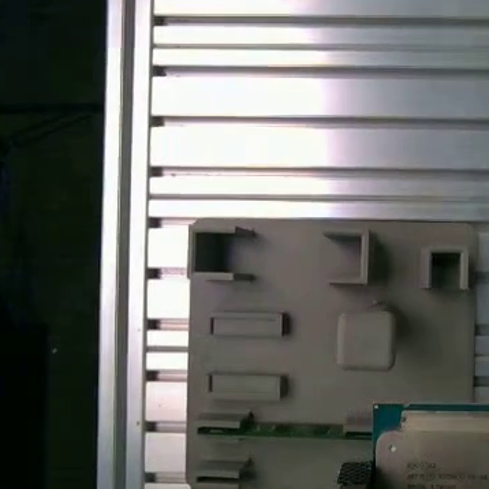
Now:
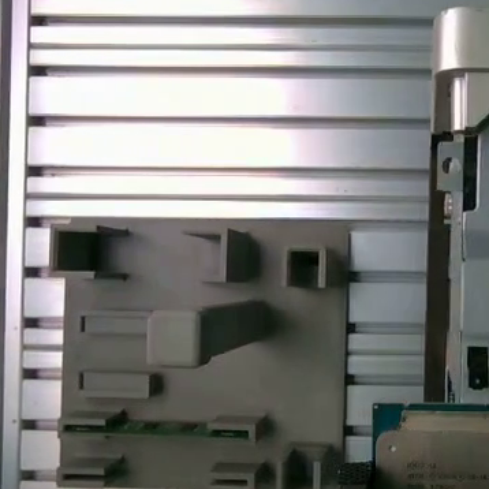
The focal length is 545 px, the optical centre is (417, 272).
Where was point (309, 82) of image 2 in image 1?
[437, 83]
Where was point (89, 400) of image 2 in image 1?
[217, 402]
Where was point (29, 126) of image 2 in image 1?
[151, 126]
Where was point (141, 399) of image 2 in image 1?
[271, 401]
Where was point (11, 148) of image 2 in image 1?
[134, 148]
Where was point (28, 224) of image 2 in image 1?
[150, 225]
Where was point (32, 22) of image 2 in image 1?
[154, 22]
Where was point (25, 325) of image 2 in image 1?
[147, 327]
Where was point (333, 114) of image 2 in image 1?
[462, 115]
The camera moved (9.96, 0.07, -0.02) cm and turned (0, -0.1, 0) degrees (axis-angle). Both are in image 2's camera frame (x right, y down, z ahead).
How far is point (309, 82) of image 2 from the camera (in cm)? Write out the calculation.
In image 1: (437, 83)
Lens distortion: small
With the camera's turn undone = (437, 83) rotated by (0, 0.1, 0) degrees = (438, 83)
Parallax in x = 438 - 309 = 129 px
Pixels from centre = 438 - 417 = 21 px
Depth = (focal length * move right - pixels from centre * move ahead) / parallax = (545 * 9.96 - 21 * (-0.02)) / 129 = (5428.2 - (-0.42)) / 129 = 5428.62 / 129 = 42.1 cm
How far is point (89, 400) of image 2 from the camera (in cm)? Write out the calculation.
In image 1: (217, 402)
Lens distortion: too large to triangulate
Depth by eye: about 41.4 cm
